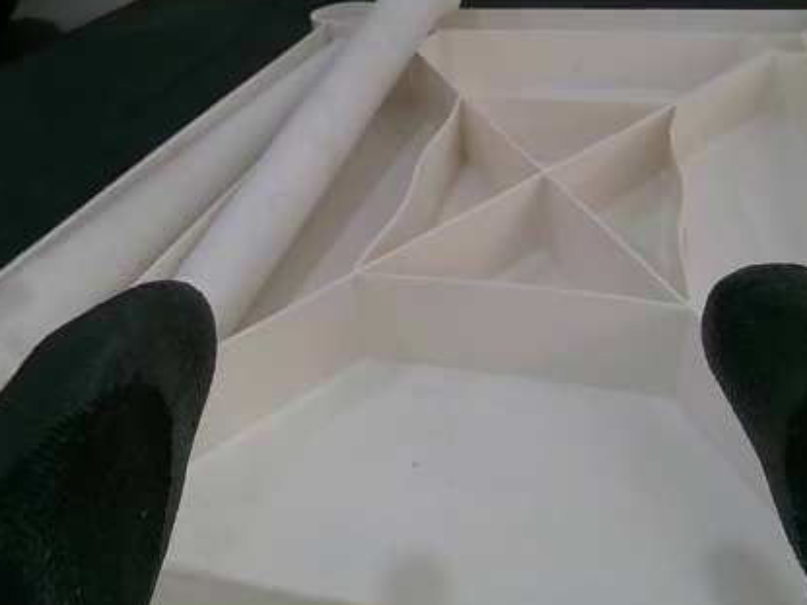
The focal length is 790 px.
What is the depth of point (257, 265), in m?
0.255
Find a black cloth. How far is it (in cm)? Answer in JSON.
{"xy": [4, 582], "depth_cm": 5.8}
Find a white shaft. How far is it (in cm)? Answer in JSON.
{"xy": [234, 257], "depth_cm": 24.9}
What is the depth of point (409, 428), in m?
0.210
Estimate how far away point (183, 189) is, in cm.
31.2
